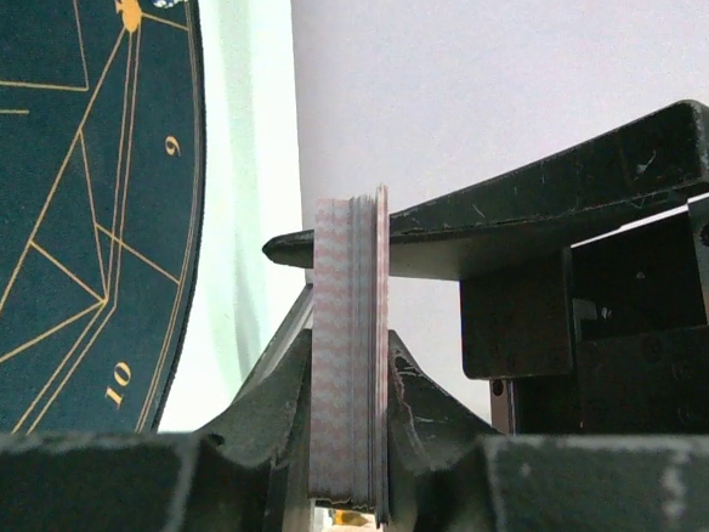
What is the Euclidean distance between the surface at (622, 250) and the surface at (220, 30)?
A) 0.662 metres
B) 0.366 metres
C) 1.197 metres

B) 0.366 metres

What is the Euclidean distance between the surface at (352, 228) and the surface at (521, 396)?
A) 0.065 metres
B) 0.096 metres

B) 0.096 metres

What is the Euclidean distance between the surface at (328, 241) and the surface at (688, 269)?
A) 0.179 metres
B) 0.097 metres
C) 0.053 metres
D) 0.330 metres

B) 0.097 metres

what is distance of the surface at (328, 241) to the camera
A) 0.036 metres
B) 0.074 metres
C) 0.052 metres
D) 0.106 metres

D) 0.106 metres

